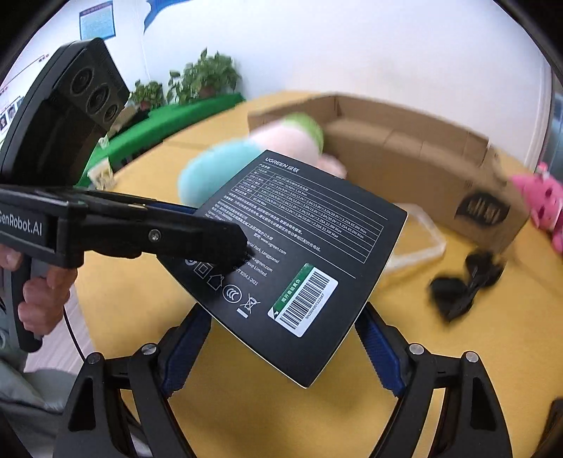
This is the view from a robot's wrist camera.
distance camera point 305,289
Use m.
~0.098 meters
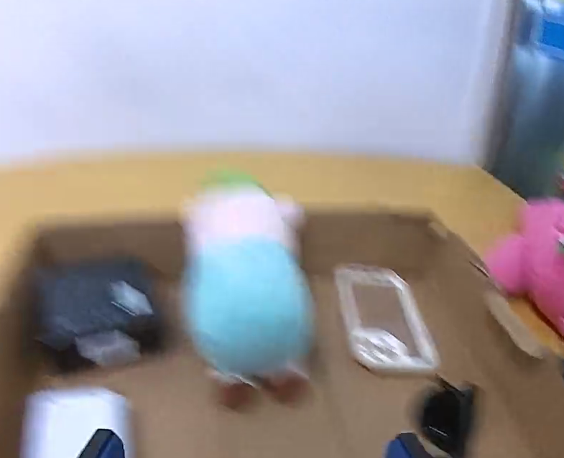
distance camera point 407,399
Use m.
~0.341 meters
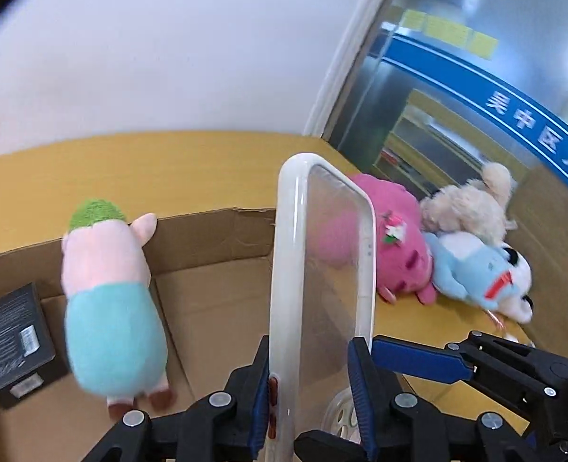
distance camera point 425,335
Use m.
~0.404 meters
